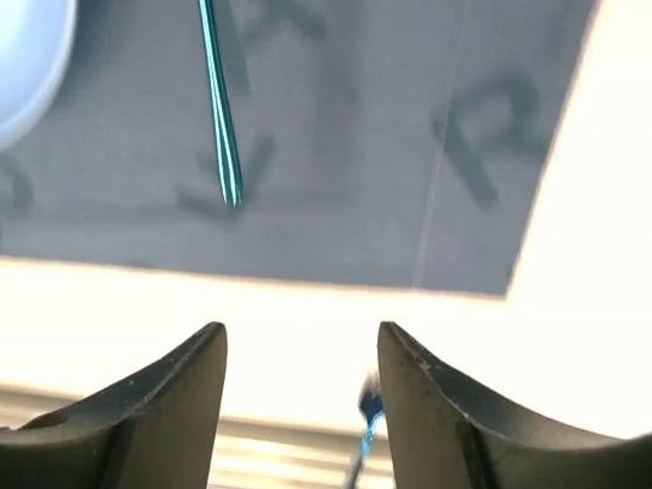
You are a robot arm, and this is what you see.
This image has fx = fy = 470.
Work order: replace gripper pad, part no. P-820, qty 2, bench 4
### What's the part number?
The part number is P-820.

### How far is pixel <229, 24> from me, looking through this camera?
Somewhere near 20 centimeters.

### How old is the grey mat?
The photo can't show how old the mat is.

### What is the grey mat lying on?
A pale, brightly lit surface.

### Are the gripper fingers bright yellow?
No, they're black.

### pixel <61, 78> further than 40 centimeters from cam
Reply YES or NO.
NO.

